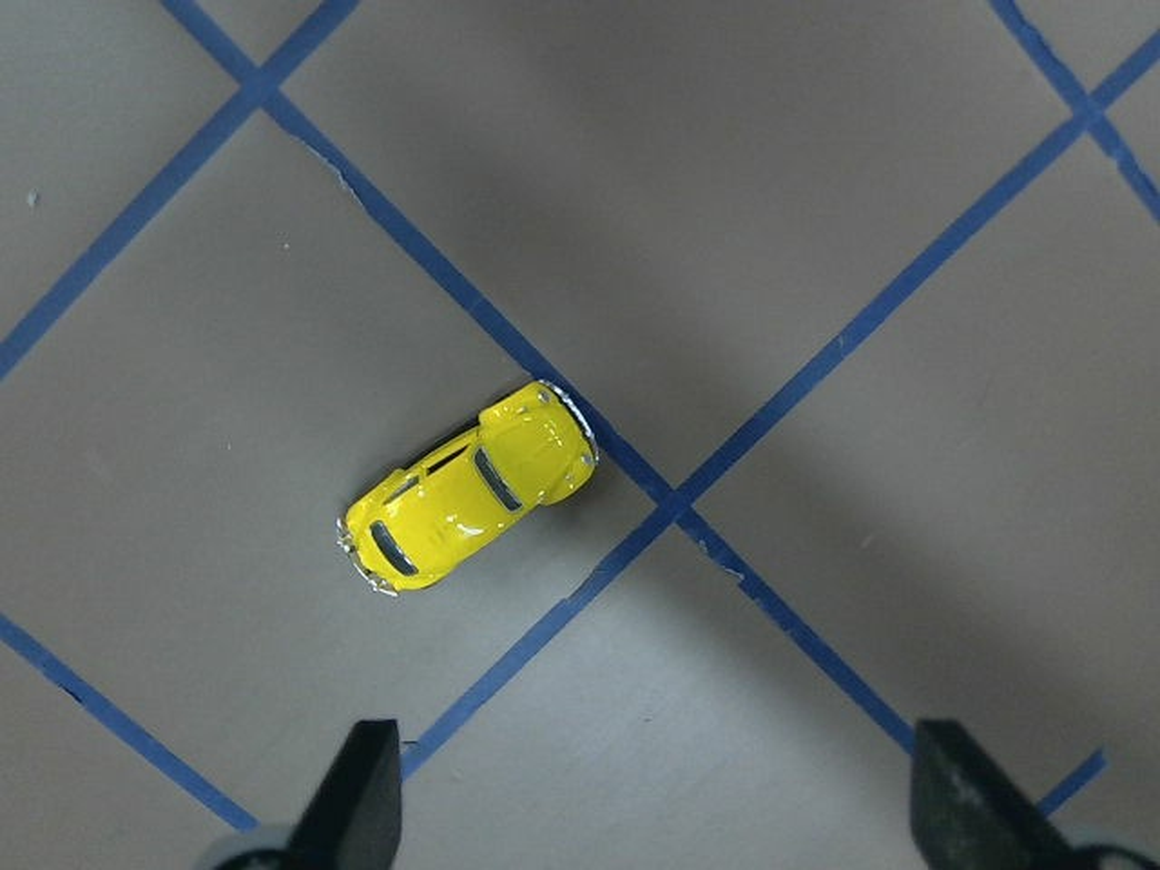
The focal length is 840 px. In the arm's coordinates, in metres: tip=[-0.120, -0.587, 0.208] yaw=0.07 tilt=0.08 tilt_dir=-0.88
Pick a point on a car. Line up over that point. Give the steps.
Car: pixel (526, 454)
Where the gripper would land: (589, 486)
Offset right in the picture ~ -0.027 m
Offset up in the picture ~ 0.021 m
Picture right, in the arm's axes = (cos(yaw), sin(yaw)) = (cos(0.07), sin(0.07)) = (0.998, 0.070)
Picture up, in the arm's axes = (-sin(yaw), cos(yaw)) = (-0.070, 0.998)
Move = offset right * picture right + offset up * picture up = -0.027 * (0.998, 0.070) + 0.021 * (-0.070, 0.998) = (-0.028, 0.019) m
Goal = tip + move = (-0.120, -0.587) + (-0.028, 0.019) = (-0.148, -0.568) m
Distance to move = sqrt((-0.028)**2 + 0.019**2) = 0.034 m
Lined up before the move (within 0.02 m)? 0.034 >= 0.02, so no
